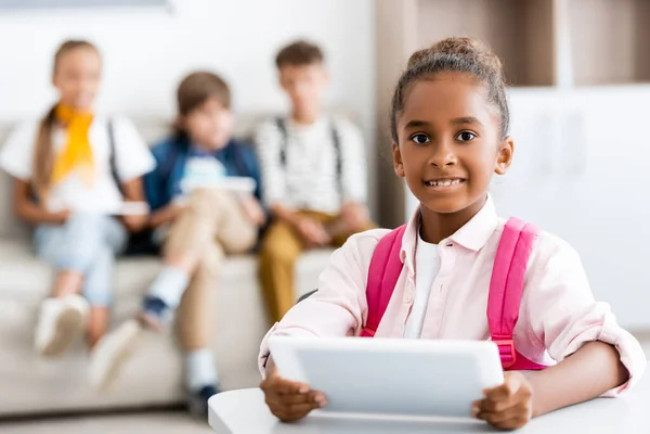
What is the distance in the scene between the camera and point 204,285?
3098 mm

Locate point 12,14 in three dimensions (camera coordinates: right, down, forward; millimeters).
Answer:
(-1106, -715, 3746)

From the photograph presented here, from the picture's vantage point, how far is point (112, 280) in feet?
10.2

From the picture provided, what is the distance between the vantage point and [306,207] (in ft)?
11.3

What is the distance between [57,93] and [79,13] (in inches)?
11.8

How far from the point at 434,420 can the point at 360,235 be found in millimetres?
398

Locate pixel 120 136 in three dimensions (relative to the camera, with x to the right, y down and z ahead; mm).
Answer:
(-661, -261, 3426)

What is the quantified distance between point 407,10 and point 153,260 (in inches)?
49.1

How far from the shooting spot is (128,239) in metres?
3.36

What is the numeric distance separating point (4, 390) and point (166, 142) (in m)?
0.94

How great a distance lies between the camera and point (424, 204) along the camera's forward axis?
4.30 ft

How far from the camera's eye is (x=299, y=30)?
155 inches

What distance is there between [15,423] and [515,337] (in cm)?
224

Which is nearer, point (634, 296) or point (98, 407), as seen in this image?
point (98, 407)

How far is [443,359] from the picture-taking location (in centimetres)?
92

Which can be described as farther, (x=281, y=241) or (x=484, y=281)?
(x=281, y=241)

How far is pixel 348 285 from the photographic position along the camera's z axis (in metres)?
1.32

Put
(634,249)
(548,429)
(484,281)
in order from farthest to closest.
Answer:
(634,249), (484,281), (548,429)

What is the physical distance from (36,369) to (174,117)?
3.47 feet

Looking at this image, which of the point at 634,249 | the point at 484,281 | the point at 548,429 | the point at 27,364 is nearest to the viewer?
the point at 548,429

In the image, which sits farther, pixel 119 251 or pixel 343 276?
pixel 119 251

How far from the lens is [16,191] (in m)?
3.34

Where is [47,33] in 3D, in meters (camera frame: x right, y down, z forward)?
(-0.99, -0.65, 3.77)
